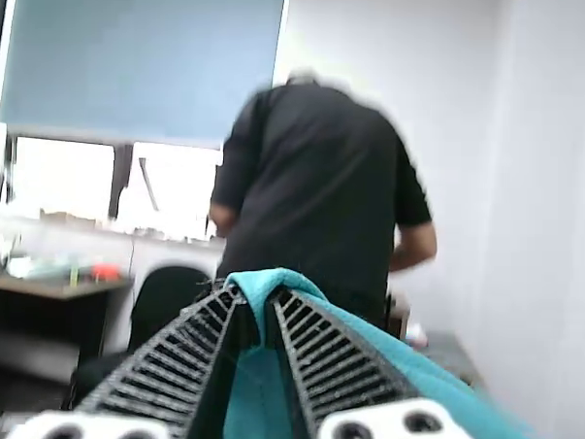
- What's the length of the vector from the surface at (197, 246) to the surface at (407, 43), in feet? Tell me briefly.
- Straight line: 3.2 ft.
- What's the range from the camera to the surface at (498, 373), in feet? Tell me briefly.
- Close to 4.2 ft.
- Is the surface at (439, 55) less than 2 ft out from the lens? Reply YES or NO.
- NO
